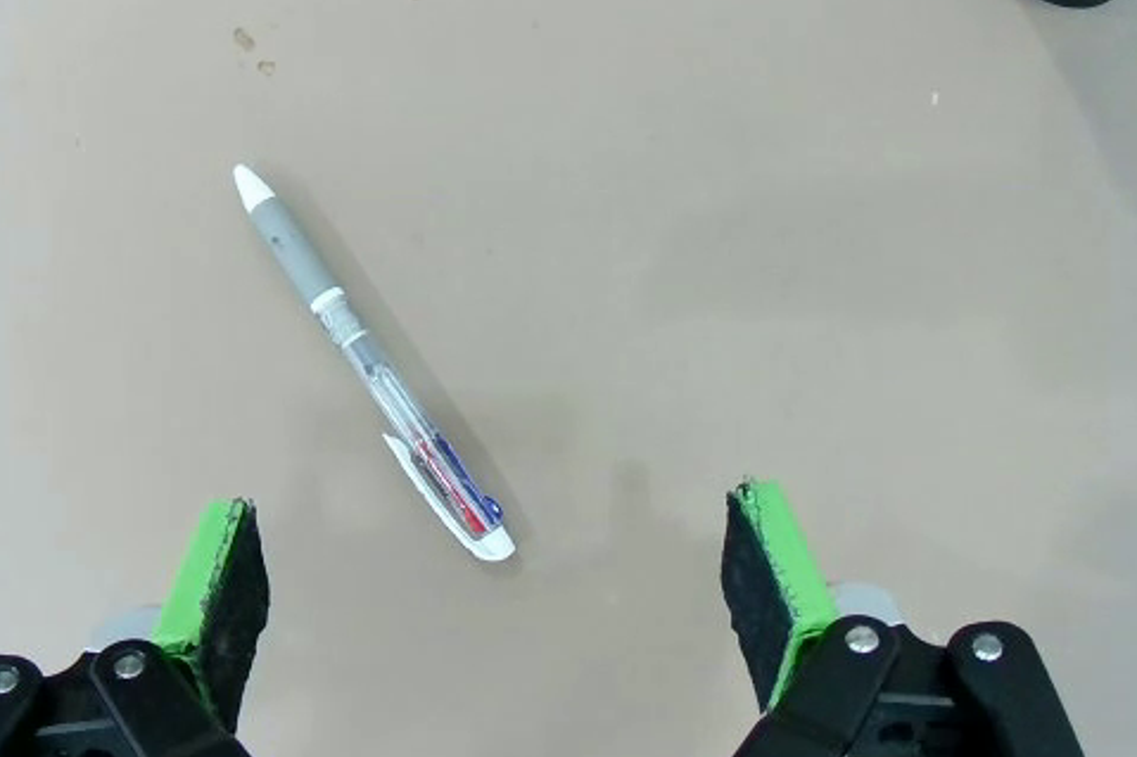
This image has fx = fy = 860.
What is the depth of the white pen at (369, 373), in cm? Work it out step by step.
Actual span: about 13.6 cm
Opposite edges: (236, 184), (502, 560)
Apparent span = sqrt((502 - 236)^2 + (560 - 184)^2) = 461 px
Depth = focal length * actual span / apparent span = 860 * 13.6 / 461 = 25.4 cm
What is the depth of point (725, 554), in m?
0.14
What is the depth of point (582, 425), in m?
0.24
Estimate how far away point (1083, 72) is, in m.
0.23
